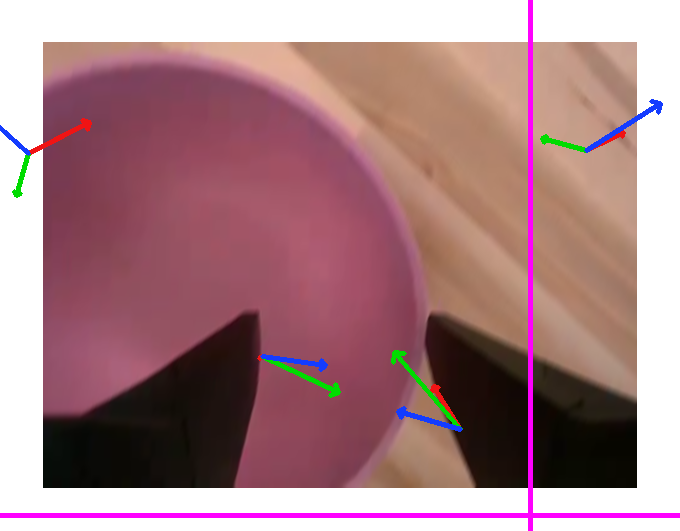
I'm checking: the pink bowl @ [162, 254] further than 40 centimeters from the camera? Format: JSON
{"result": false}
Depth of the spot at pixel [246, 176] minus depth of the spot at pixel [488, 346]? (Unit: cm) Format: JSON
{"result_cm": 8.4}
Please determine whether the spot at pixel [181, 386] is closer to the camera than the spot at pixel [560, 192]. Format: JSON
{"result": true}
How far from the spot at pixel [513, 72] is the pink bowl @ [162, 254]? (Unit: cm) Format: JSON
{"result_cm": 18.1}
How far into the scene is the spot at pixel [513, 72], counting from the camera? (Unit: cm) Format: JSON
{"result_cm": 18.9}
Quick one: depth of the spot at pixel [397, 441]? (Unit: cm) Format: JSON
{"result_cm": 21.6}
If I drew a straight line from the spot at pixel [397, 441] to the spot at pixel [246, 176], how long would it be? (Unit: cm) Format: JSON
{"result_cm": 15.7}
